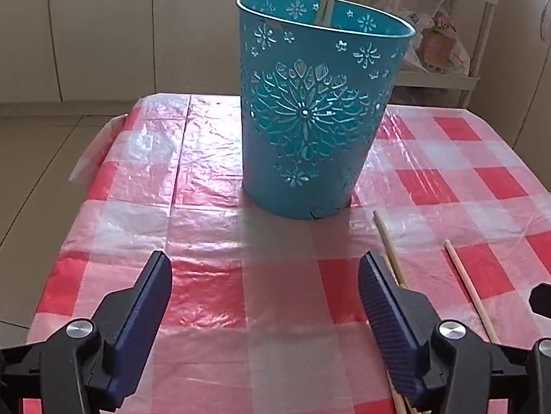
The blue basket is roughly 10.4 cm across.
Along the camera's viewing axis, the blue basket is 21.8 cm out.
